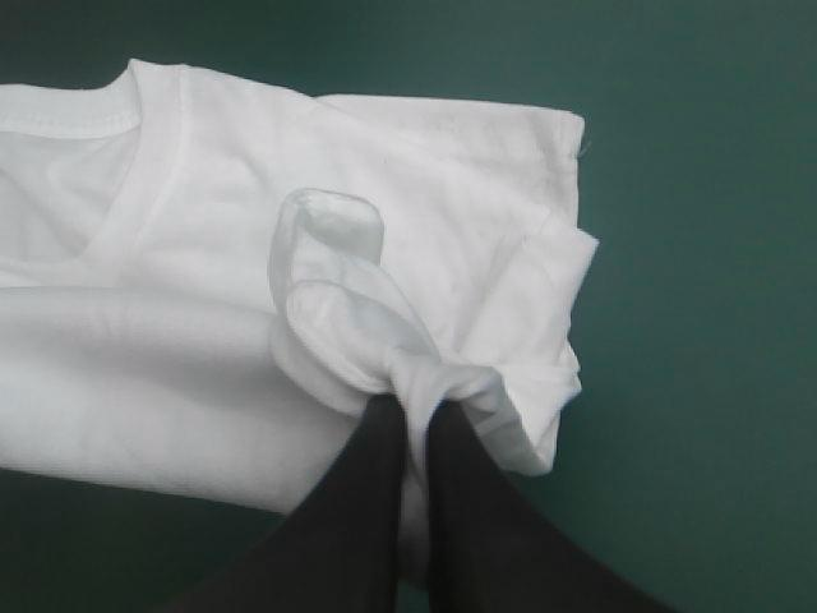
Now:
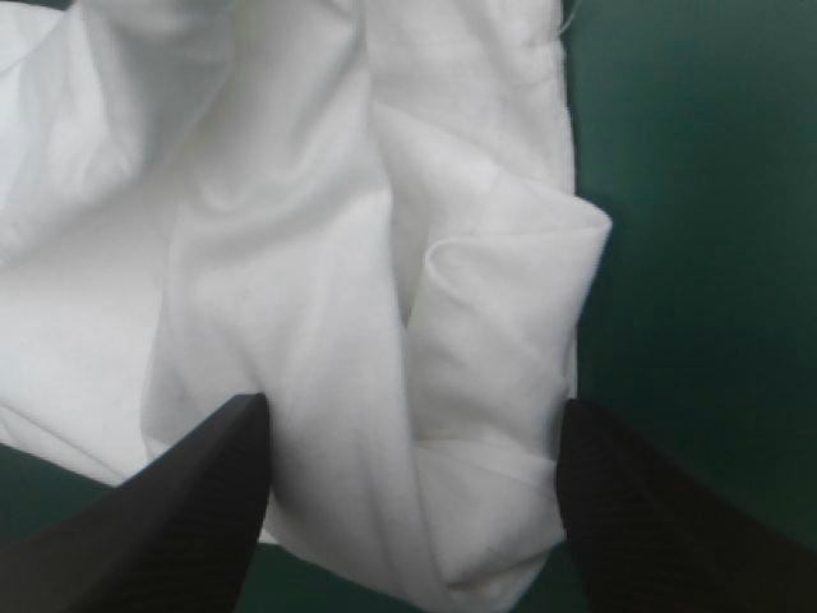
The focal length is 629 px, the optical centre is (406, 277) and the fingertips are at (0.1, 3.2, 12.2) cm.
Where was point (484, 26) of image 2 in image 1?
[548, 145]
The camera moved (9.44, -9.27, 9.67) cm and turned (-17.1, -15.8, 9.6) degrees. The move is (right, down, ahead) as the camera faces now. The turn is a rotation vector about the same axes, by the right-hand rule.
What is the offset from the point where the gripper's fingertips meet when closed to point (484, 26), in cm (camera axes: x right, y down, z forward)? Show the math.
In image 1: (548, 145)
Lens distortion: small
With the camera's turn undone = (548, 145) rotated by (17.1, 15.8, -9.6) degrees = (733, -147)
Disparity in x = 733 - 484 = 249 px
Pixels from centre = 733 - 406 = 327 px
Depth = (focal length * move right - pixels from centre * move ahead) / disparity = (629 * 9.44 - 327 * 9.67) / 249 = (5937.76 - 3162.09) / 249 = 2775.67 / 249 = 11.1 cm
Right of the camera = (x - centre x) * depth / focal length = (484 - 406) * 11.1 / 629 = 1.4 cm
Down from the camera = (y - centre y) * depth / focal length = (26 - 277) * 11.1 / 629 = -4.4 cm
From the fingertips = (right, down, depth) - fingertips = (1.4, -4.4, 11.1) - (0.1, 3.2, 12.2) = (1.3, -7.6, -1.1) cm
Between the fingers? no
